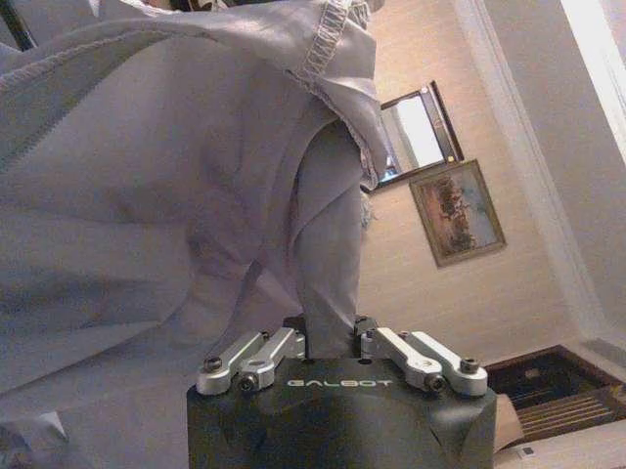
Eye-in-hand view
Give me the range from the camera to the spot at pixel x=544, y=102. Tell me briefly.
Roughly 2.99 metres from the viewpoint.
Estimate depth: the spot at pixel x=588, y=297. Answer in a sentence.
That's 3.30 metres.
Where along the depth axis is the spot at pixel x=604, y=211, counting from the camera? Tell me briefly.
Close to 2.73 metres.
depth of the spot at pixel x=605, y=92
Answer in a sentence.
The camera is 2.32 metres from the spot at pixel x=605, y=92.
